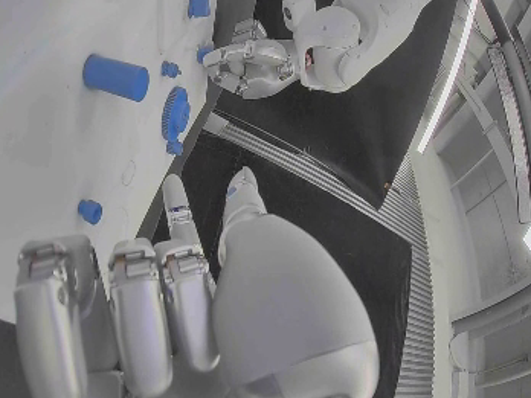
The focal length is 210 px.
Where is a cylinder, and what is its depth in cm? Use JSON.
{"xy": [125, 80], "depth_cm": 9.4}
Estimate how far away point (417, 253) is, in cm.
125.2
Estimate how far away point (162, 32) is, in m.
0.165
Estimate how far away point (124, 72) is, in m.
0.094
